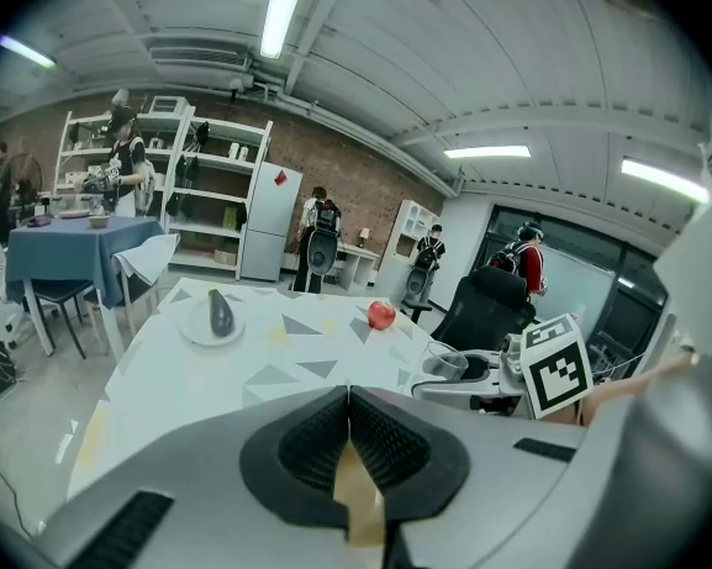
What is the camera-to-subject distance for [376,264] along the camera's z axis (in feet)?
12.150

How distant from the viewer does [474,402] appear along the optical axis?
155 millimetres

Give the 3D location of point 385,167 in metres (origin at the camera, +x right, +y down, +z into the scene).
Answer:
(0.548, -2.118, 3.072)

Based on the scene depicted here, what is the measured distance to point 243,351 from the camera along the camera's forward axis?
0.881 ft

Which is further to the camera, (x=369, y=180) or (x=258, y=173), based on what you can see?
(x=369, y=180)

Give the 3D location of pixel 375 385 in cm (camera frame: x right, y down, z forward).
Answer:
(3.6, 17.7, 30.0)

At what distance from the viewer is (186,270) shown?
1878 millimetres

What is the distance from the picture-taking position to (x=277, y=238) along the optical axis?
87.29 inches

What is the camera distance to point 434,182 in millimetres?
3257

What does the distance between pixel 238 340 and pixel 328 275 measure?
293.9 cm

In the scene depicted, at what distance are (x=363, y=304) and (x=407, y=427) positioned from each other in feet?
1.965

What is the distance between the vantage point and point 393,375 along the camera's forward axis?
1.120 feet

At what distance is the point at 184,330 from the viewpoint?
0.236m

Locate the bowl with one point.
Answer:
[358, 490]

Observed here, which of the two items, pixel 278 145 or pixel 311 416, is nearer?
pixel 311 416

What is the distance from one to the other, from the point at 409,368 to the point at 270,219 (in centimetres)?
229.7

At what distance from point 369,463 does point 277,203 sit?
97.23 inches

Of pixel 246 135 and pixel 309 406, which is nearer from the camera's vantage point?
pixel 309 406
